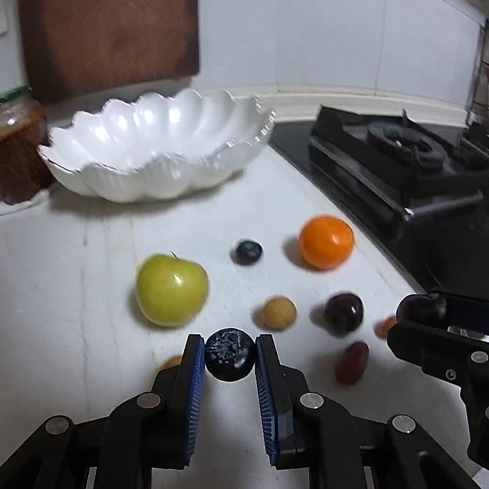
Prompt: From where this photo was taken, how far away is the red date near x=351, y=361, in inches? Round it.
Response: 6 inches

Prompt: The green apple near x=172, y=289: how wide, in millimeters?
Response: 45 millimeters

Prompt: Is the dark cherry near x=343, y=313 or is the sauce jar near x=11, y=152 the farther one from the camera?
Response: The sauce jar

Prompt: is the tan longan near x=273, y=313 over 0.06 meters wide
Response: No

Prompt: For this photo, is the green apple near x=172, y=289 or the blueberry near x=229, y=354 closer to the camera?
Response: The blueberry

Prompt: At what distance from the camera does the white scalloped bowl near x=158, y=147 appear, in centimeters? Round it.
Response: 40 centimeters

